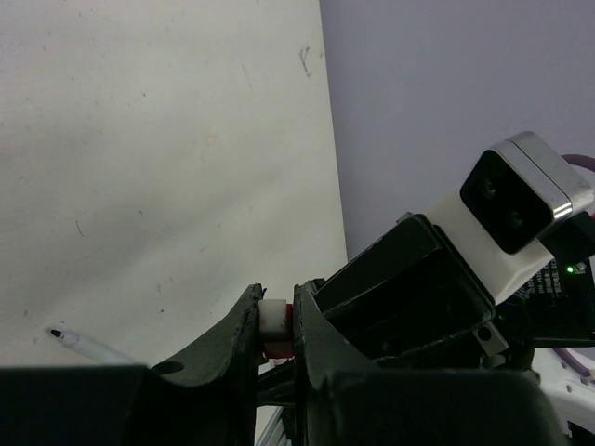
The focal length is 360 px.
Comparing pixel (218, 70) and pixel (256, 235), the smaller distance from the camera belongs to pixel (218, 70).
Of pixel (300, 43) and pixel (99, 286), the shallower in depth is pixel (99, 286).
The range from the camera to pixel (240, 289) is forty-one centimetres.
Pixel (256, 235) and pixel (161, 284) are fifteen centimetres apart.
